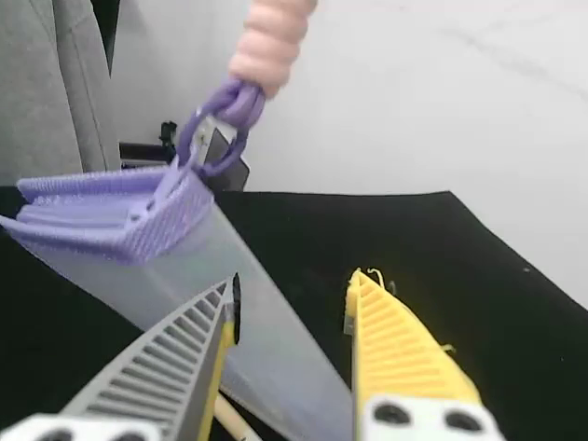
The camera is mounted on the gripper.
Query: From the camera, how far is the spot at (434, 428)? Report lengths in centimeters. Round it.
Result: 7
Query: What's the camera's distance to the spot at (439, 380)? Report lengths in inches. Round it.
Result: 3
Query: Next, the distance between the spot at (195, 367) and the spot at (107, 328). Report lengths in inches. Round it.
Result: 10
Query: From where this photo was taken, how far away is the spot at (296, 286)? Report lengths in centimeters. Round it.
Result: 39
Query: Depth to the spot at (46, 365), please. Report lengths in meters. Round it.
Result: 0.27
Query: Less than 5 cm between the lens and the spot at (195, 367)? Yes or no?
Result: No.
